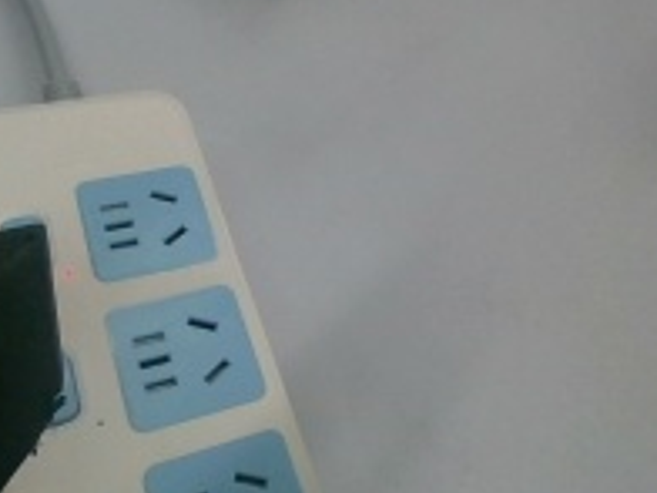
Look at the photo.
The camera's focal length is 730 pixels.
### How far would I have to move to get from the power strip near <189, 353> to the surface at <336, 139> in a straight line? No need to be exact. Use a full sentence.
The vector from the power strip near <189, 353> to the surface at <336, 139> has a length of 12cm.

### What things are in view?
A white power strip with light blue sockets and a grey cord, a dark object at the left edge, and a plain pale grey surface.

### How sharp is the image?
Somewhat blurry and low in detail.

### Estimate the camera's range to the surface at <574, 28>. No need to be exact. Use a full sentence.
The distance from the camera to the surface at <574, 28> is 34cm.

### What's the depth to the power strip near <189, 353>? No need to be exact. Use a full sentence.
The power strip near <189, 353> has a depth from the camera of 19cm.

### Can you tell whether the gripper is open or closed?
No, it can't be told from this view.

